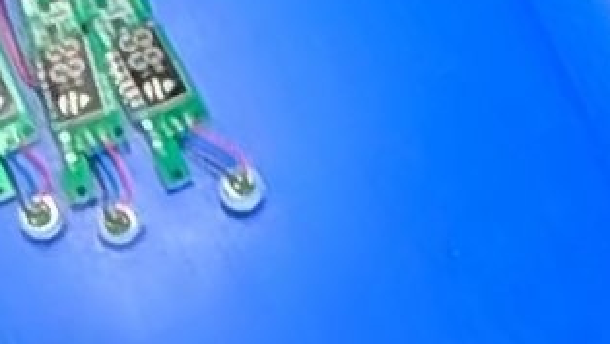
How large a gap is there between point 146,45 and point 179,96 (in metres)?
0.01

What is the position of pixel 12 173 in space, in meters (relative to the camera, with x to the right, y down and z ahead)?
(-0.052, 0.000, 0.226)

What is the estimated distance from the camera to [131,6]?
23.5cm

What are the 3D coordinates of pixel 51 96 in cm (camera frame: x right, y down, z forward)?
(-4.5, -1.3, 22.6)

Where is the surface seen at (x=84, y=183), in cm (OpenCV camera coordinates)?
(-3.9, 0.2, 22.5)

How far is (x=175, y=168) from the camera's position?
226mm

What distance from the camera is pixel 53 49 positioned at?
0.23 m

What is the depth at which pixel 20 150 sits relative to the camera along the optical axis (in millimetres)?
227

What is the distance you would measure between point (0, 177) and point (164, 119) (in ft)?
0.10

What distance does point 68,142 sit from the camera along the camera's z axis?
226 mm

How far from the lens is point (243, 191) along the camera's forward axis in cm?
22.4

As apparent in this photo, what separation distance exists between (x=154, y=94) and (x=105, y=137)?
1.1cm

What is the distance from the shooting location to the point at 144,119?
0.23 metres

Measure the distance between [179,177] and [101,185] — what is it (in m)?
0.01

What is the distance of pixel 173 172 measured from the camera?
22.6cm

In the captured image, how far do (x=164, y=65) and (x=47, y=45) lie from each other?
0.070 ft

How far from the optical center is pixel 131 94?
227mm
